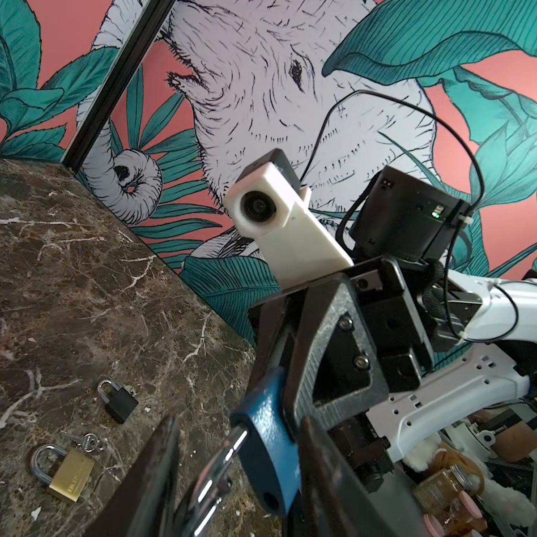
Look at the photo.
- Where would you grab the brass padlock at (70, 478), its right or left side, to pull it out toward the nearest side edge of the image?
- Left.
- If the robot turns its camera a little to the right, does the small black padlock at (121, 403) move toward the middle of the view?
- No.
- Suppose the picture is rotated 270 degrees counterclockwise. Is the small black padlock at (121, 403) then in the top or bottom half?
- Top.
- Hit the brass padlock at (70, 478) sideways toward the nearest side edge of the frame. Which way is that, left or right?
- Left.
